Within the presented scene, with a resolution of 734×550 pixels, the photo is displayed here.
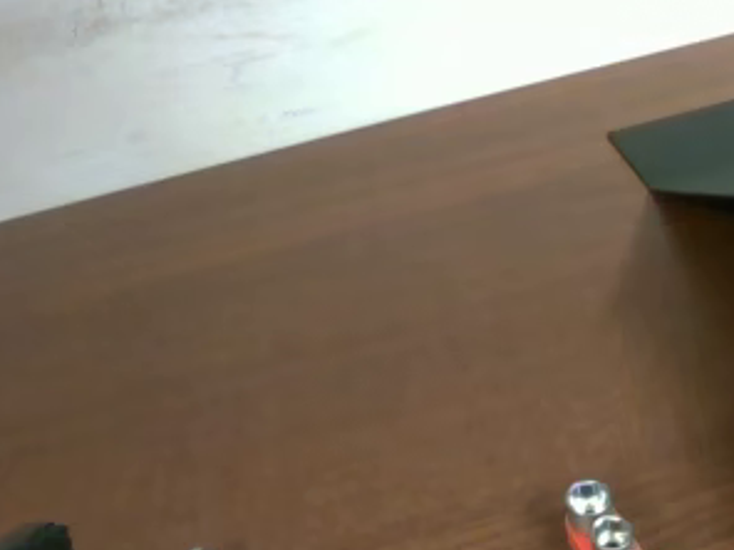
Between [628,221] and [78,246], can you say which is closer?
[628,221]

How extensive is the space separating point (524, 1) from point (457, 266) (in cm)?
25.3

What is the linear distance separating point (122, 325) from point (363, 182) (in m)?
0.180

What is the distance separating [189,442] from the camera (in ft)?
1.256

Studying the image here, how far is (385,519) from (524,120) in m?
0.343

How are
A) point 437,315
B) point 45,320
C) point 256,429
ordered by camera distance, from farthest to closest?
point 45,320, point 437,315, point 256,429

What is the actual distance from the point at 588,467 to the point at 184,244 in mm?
327

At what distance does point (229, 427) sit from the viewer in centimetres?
38.3

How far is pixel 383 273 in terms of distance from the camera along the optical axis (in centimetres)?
45.4

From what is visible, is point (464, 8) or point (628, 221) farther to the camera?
point (464, 8)

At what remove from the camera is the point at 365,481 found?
0.332 metres

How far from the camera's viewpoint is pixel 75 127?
0.612 metres

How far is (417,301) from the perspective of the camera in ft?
1.389

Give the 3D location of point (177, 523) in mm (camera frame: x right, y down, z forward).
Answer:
(-77, 103, 343)

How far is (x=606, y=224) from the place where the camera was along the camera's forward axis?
17.13 inches

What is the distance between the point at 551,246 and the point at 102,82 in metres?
0.351

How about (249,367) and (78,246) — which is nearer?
(249,367)

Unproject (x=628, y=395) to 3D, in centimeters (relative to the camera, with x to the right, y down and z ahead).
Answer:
(11.0, 5.1, 32.9)

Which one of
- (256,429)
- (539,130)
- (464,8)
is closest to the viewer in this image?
(256,429)

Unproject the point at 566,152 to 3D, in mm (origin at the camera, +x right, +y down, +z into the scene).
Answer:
(131, -80, 514)

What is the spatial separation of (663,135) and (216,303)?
29.5 cm

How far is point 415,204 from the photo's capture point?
0.509 metres

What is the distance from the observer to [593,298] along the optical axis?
15.20 inches
